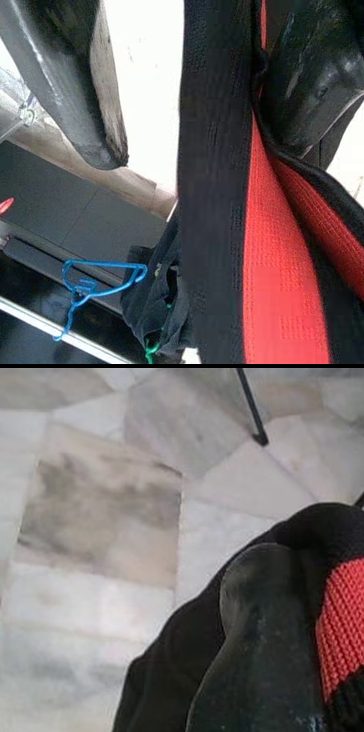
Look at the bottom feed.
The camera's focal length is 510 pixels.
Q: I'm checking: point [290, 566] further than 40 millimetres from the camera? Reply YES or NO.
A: YES
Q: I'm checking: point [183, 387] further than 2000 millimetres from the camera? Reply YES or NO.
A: NO
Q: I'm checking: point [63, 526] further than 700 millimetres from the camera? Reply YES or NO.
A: YES
